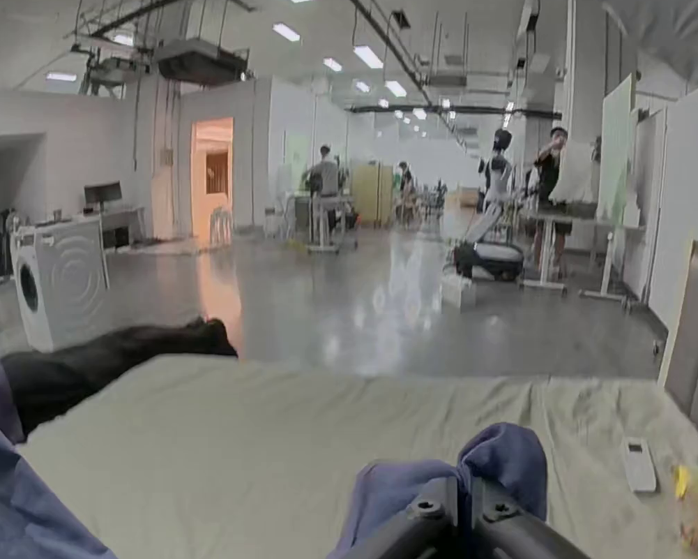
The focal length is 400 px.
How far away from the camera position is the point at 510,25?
232.35 inches

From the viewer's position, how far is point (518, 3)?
17.564ft

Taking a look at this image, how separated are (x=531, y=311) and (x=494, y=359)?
1001 mm

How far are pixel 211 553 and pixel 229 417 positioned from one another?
378mm

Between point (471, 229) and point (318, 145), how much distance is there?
15.152 feet

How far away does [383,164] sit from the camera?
22.776ft

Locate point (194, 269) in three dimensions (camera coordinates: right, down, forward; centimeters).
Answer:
(-205.5, -16.2, 510.6)

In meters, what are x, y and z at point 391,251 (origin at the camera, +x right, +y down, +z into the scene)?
(0.579, -0.387, 5.480)

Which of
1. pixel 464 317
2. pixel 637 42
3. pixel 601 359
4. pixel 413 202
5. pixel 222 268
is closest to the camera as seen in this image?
pixel 637 42

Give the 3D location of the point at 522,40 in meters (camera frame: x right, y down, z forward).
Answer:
(2.796, -4.456, 5.903)

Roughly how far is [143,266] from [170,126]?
333.7cm

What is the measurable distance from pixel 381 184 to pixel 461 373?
215.25 inches

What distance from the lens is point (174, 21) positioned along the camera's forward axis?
19.779ft

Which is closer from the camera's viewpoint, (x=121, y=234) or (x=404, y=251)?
(x=404, y=251)

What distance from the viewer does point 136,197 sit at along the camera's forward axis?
7091 millimetres

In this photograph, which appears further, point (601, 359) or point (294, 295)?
point (294, 295)

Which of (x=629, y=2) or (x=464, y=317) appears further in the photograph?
(x=464, y=317)

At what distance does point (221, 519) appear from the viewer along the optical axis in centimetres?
54.0

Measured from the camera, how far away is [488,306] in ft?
10.015

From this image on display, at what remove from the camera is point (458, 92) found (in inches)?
268.22

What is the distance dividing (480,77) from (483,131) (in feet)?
4.021

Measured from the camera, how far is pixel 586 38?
4.328m

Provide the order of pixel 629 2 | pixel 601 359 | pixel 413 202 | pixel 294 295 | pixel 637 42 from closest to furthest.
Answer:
pixel 629 2 → pixel 637 42 → pixel 601 359 → pixel 294 295 → pixel 413 202
